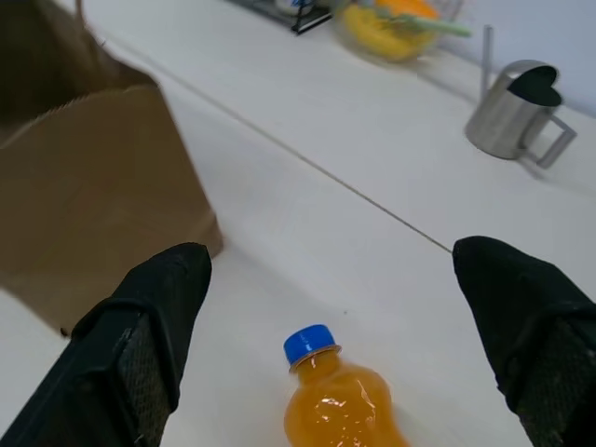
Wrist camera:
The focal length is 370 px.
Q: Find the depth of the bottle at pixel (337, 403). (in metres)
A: Roughly 0.18 metres.
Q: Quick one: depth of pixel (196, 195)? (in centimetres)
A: Roughly 24 centimetres.
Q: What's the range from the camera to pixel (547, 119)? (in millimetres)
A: Roughly 418 millimetres.
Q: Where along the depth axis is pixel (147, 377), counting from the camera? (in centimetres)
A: Roughly 6 centimetres.
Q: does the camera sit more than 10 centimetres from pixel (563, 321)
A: No.
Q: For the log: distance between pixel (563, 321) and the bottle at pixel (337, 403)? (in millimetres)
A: Roughly 139 millimetres.
